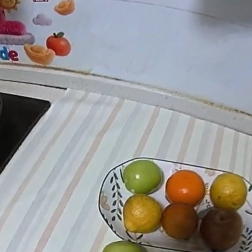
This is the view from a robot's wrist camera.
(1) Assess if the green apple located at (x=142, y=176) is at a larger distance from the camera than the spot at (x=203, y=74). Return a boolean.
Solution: False
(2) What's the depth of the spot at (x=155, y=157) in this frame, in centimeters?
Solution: 51 centimeters
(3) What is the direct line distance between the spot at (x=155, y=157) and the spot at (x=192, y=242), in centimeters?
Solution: 18 centimeters
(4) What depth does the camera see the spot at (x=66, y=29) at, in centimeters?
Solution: 56 centimeters
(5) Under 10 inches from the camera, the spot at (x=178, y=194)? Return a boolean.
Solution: False
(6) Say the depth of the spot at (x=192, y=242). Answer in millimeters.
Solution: 375 millimeters
